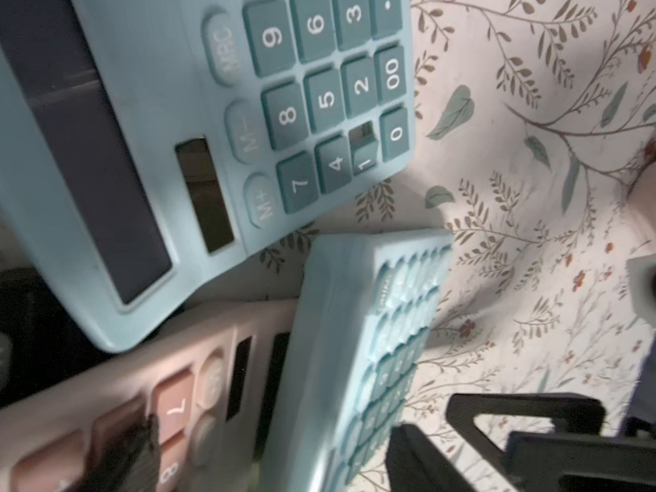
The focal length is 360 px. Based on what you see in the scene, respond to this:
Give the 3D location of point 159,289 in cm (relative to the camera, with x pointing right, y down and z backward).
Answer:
(-4.7, 1.1, -9.5)

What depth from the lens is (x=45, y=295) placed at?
0.281ft

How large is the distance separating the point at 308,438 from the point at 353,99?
11.3 centimetres

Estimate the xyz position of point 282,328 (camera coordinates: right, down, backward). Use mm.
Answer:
(-19, 30, -141)

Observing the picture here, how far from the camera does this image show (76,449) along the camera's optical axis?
0.240 feet

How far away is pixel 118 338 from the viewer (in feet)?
0.277

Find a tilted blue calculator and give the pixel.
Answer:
(362,364)

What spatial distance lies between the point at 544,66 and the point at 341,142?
0.491ft

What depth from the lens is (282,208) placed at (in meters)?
0.124

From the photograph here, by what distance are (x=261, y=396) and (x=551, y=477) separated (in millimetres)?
102

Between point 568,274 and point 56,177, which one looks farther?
point 568,274

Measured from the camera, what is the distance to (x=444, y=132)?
0.189 meters

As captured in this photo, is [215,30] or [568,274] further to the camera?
[568,274]

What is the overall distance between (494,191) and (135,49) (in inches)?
8.04

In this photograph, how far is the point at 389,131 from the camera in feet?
0.486

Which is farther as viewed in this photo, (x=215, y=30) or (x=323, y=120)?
(x=323, y=120)

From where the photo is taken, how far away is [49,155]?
0.219 ft

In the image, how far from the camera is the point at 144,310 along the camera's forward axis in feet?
0.299
